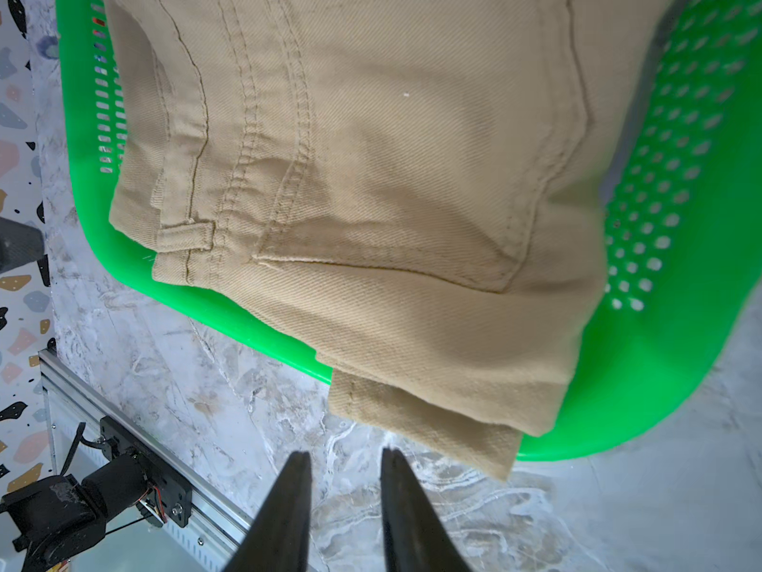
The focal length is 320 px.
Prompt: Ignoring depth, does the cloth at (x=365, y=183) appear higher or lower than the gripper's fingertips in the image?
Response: higher

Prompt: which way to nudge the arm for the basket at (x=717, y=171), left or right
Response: right

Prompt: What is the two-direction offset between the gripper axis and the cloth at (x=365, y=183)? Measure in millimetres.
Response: right 7 mm, up 61 mm

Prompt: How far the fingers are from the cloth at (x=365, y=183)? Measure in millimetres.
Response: about 107 mm

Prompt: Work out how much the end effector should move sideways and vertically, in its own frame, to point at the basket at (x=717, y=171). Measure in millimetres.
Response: right 111 mm, up 73 mm

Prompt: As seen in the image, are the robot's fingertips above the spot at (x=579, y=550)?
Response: yes

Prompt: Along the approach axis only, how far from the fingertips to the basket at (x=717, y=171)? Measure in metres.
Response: about 0.04 m

